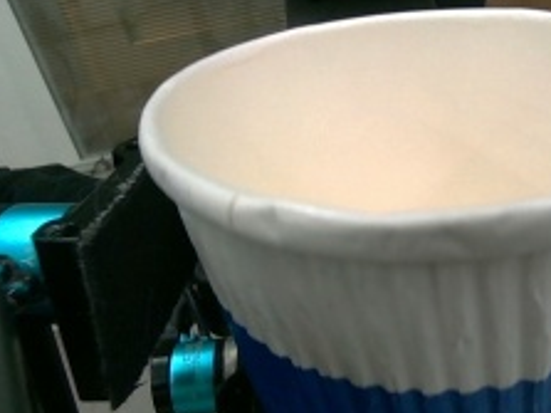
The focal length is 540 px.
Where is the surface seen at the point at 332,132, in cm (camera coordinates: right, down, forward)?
(1.0, -1.3, 9.5)

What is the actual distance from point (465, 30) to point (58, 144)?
9.551ft

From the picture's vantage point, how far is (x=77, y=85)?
2786mm

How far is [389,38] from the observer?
9.3cm

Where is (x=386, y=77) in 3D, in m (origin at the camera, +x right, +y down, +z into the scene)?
(0.020, -0.023, 0.094)

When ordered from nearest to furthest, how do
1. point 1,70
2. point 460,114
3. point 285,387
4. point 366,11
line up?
point 285,387 < point 460,114 < point 366,11 < point 1,70

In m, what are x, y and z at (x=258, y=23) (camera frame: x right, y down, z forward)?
(-0.078, -0.902, 2.656)

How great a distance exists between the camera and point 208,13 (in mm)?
2644

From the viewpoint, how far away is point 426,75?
0.093 m

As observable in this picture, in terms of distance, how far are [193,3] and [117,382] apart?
9.040ft

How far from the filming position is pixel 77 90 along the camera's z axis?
2.799 m

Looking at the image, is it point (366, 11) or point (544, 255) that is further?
point (366, 11)

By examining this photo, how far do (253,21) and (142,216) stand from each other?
2.724 meters

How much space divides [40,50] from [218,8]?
854mm

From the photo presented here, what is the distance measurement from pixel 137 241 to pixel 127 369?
0.019 m

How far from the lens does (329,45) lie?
0.094m

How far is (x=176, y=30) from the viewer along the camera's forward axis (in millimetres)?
2687

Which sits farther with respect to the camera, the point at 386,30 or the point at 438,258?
the point at 386,30

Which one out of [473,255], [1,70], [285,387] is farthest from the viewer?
[1,70]

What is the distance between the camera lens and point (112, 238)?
7.8 centimetres

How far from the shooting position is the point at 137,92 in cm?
282.0

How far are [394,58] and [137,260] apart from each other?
5.4 cm

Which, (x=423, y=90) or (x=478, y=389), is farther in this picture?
(x=423, y=90)
